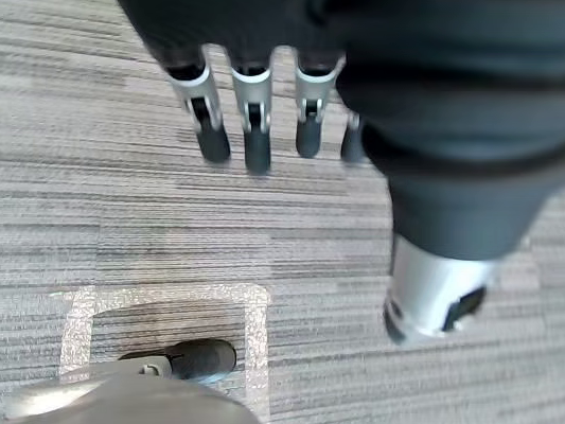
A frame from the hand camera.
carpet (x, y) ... 39,178
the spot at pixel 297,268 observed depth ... 0.624 metres
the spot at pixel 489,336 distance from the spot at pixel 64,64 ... 1.024 metres
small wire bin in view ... False
